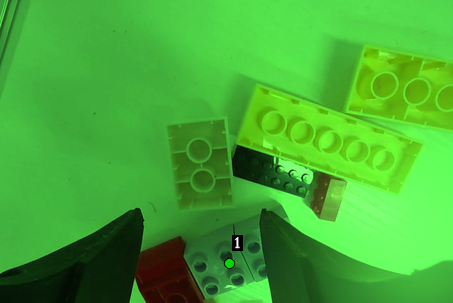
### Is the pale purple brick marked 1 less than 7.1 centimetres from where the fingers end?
yes

